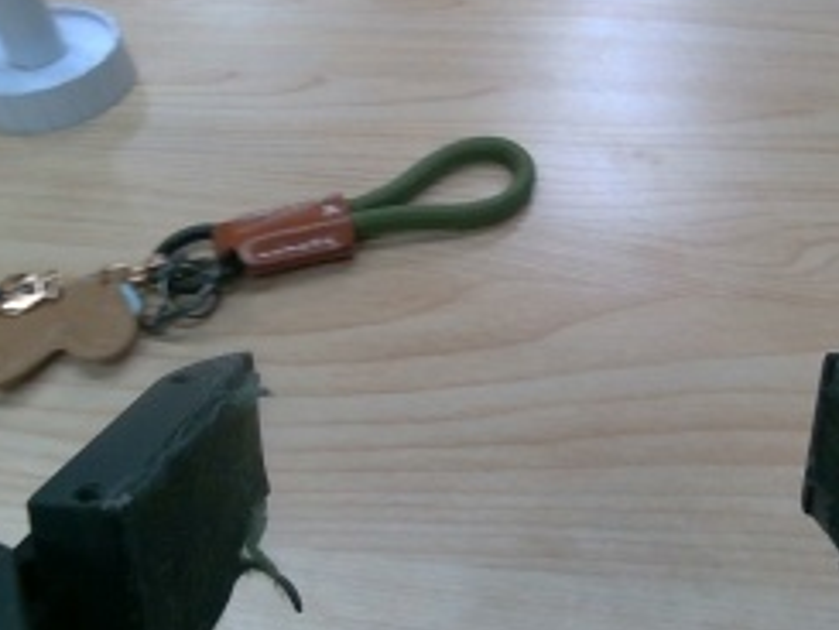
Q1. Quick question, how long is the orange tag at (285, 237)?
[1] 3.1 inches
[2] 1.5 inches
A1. [2] 1.5 inches

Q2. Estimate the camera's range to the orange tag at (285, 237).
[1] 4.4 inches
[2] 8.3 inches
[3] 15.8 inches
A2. [2] 8.3 inches

